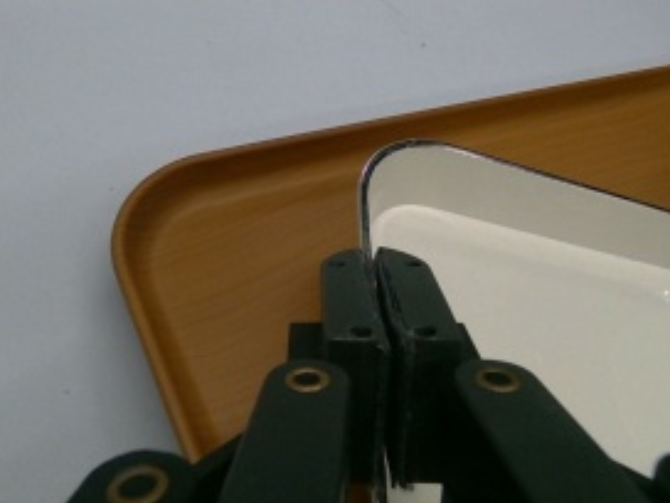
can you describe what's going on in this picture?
a black gripper is closed around the edge of a white container with a dark rim. the container is on a brown wood-look tray, which sits on a pale, plain surface.
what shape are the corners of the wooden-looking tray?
rounded
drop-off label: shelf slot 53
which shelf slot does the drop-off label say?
the label says shelf slot 53.
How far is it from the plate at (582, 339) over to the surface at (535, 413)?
Best guess: 0.113 m.
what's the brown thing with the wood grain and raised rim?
a tray
